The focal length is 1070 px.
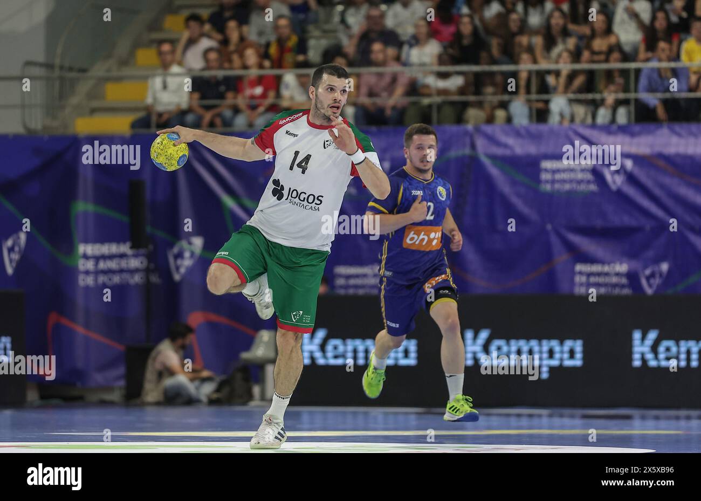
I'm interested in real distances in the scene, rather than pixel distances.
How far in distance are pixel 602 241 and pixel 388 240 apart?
5.21m

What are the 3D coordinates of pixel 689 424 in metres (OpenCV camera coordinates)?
(3.44, 1.76, 10.84)

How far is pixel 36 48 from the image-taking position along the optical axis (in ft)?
54.7

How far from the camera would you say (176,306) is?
1509 centimetres

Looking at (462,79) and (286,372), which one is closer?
(286,372)

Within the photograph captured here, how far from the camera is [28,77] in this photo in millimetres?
14906

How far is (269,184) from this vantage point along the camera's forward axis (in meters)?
8.05

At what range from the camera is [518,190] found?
14.3m

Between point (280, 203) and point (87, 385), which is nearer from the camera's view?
point (280, 203)

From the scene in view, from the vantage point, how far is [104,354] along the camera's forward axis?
49.2 ft

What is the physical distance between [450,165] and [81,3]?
7.22 m

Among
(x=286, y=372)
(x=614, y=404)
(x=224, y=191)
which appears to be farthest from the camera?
(x=224, y=191)

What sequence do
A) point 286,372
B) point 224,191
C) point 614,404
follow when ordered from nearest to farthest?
1. point 286,372
2. point 614,404
3. point 224,191

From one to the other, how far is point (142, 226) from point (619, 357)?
640 centimetres

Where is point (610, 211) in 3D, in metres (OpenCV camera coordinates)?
(3.44, -0.51, 14.16)

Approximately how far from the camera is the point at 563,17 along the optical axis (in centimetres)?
1602

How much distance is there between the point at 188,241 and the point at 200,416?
12.0 ft

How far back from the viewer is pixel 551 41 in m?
15.9

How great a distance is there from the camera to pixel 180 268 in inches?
590

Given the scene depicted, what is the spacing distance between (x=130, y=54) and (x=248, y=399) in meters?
7.48

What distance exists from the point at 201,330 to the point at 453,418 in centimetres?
626

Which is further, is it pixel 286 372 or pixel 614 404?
pixel 614 404

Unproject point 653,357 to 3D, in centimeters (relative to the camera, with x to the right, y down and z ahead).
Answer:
(359, 127, 1269)
